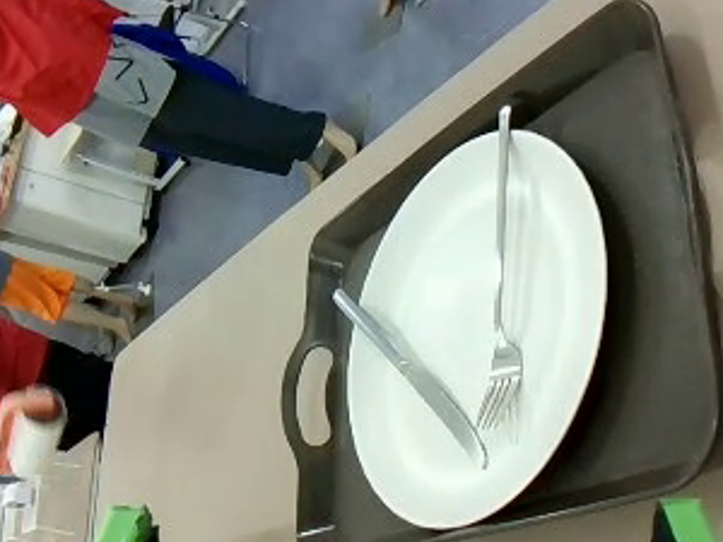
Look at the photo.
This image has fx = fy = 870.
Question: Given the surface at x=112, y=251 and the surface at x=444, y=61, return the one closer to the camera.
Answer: the surface at x=444, y=61

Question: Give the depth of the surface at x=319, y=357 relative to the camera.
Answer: 75 cm

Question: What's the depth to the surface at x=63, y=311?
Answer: 439 cm

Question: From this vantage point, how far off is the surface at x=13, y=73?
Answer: 235 cm

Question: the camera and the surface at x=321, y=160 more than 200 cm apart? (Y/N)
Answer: Y

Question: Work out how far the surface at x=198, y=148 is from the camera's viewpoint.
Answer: 262 cm

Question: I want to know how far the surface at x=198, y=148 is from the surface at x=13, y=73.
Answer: 61 cm

